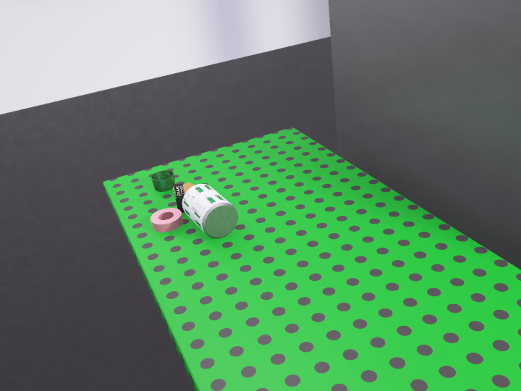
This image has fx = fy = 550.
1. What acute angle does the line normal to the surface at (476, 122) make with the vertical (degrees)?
90°
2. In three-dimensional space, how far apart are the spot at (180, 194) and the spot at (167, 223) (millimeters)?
77 mm
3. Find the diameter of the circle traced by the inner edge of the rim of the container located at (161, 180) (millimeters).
50 mm
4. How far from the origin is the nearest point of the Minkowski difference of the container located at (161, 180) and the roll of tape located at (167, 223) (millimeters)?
118 mm
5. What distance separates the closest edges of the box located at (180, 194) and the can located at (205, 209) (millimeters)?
33 mm
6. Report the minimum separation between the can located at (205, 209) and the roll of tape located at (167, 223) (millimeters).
9 mm
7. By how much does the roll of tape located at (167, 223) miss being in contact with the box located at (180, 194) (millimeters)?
12 mm
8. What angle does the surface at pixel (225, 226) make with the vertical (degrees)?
0°
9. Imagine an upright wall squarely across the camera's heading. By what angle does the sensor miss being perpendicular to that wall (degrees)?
62°
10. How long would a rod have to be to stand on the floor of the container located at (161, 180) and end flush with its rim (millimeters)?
27 mm
